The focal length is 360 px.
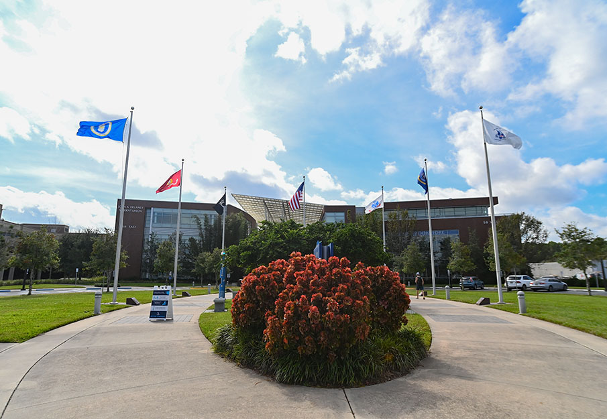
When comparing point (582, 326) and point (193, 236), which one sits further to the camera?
point (193, 236)

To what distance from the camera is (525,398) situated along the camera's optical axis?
4801mm

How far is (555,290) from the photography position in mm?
34469

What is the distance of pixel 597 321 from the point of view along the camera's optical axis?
1193 centimetres

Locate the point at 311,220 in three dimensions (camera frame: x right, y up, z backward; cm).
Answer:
(139, -197, -6259)

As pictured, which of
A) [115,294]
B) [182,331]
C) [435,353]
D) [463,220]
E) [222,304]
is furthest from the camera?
[463,220]

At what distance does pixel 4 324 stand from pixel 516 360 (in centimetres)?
1376

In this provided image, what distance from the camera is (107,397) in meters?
4.92

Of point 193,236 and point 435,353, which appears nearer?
point 435,353

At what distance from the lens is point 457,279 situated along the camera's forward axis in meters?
52.5

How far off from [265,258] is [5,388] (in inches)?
397

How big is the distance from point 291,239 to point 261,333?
27.5 ft

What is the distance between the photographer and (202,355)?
734cm

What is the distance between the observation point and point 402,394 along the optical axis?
5000 millimetres

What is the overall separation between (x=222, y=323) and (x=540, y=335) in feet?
29.3

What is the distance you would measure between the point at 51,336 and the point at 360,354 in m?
8.32

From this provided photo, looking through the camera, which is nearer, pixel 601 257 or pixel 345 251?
pixel 345 251

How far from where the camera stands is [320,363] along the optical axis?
5695 mm

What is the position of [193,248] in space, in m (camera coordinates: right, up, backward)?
(-15.97, -5.65, -52.50)

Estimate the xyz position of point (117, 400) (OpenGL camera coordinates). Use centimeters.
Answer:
(-247, -253, -479)

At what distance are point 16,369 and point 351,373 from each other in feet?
18.9

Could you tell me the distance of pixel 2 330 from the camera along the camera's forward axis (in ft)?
32.3

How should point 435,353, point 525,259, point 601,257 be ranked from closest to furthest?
point 435,353, point 601,257, point 525,259
